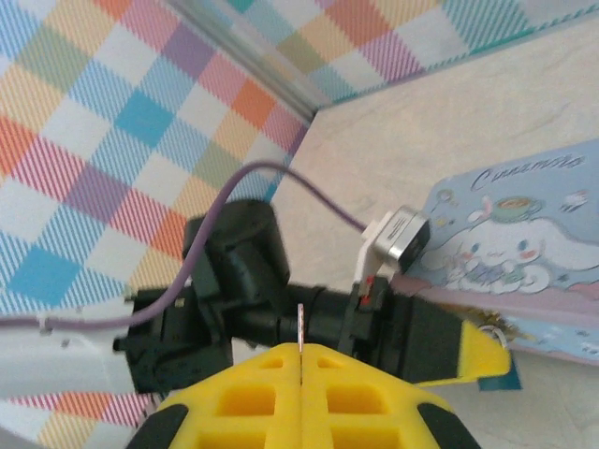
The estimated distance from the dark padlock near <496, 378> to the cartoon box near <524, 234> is 9.4 cm.
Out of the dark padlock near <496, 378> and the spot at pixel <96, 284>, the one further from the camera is the spot at pixel <96, 284>.
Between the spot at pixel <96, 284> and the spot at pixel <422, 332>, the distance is 66.5 cm.
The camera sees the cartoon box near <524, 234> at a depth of 23.8 cm.
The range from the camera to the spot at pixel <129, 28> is 71.2 cm.
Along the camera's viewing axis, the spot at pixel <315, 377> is 7.3 cm out.
